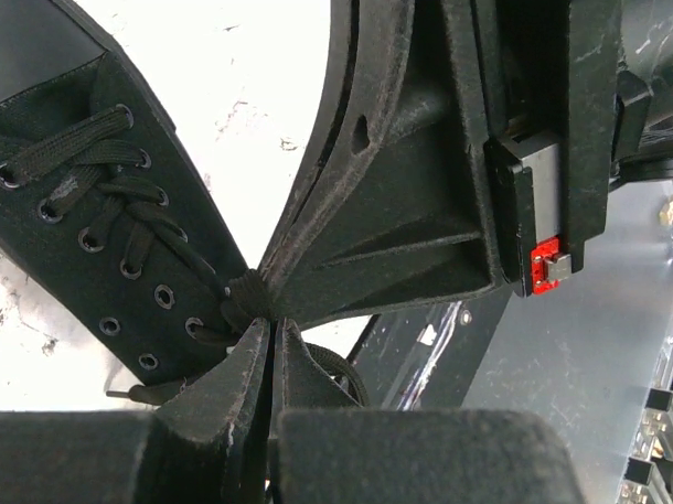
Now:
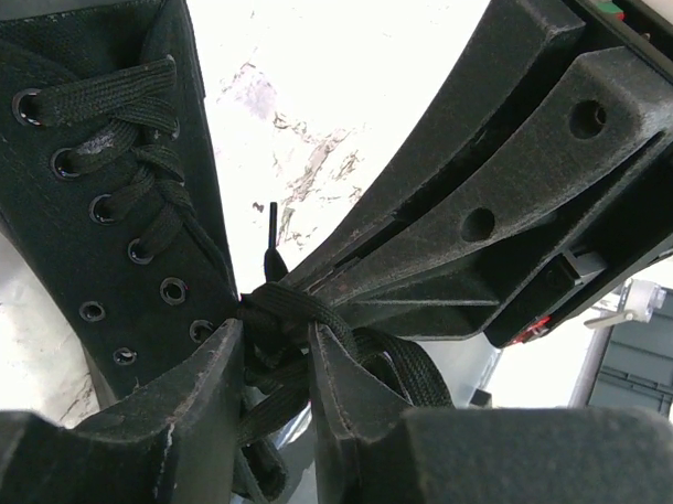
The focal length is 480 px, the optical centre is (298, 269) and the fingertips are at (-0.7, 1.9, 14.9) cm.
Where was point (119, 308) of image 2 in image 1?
[129, 320]
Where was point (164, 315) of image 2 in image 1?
[165, 320]
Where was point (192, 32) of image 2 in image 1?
[144, 82]
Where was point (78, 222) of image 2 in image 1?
[74, 254]
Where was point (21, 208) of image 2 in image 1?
[29, 253]
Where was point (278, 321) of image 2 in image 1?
[249, 310]
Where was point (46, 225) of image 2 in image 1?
[51, 262]
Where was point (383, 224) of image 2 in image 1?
[313, 176]
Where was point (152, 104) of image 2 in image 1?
[107, 145]
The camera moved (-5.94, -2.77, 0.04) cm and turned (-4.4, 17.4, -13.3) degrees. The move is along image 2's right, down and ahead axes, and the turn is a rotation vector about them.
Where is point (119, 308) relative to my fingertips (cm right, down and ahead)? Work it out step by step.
Same point in image 1: (129, 320)
Lens distortion: small
With the camera's turn undone = (129, 320) rotated by (4.4, -17.4, 13.3) degrees = (-64, 223)
Shift in x = -64 - 119 = -183 px
Pixels from centre = -64 - 298 = -362 px
Depth = (focal length * move right - pixels from centre * move ahead) / shift = (480 * (-5.94) - (-362) * 0.04) / (-183) = (-2851.2 - (-14.48)) / (-183) = -2836.72 / (-183) = 15.5 cm
Right of the camera = (x - centre x) * depth / focal length = (119 - 298) * 15.5 / 480 = -5.8 cm
Down from the camera = (y - centre y) * depth / focal length = (308 - 269) * 15.5 / 480 = 1.3 cm
Offset = (right, down, depth) - fingertips = (-5.8, 1.3, 15.5) - (-0.7, 1.9, 14.9) = (-5.1, -0.6, 0.6) cm
Between the fingers? no
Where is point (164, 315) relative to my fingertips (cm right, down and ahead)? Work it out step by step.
Same point in image 1: (165, 320)
Lens distortion: small
With the camera's turn undone = (165, 320) rotated by (4.4, -17.4, 13.3) degrees = (-16, 233)
Shift in x = -16 - 164 = -180 px
Pixels from centre = -16 - 298 = -314 px
Depth = (focal length * move right - pixels from centre * move ahead) / shift = (480 * (-5.94) - (-314) * 0.04) / (-180) = (-2851.2 - (-12.56)) / (-180) = -2838.64 / (-180) = 15.8 cm
Right of the camera = (x - centre x) * depth / focal length = (164 - 298) * 15.8 / 480 = -4.4 cm
Down from the camera = (y - centre y) * depth / focal length = (315 - 269) * 15.8 / 480 = 1.5 cm
Offset = (right, down, depth) - fingertips = (-4.4, 1.5, 15.8) - (-0.7, 1.9, 14.9) = (-3.7, -0.4, 0.9) cm
Between the fingers? maybe
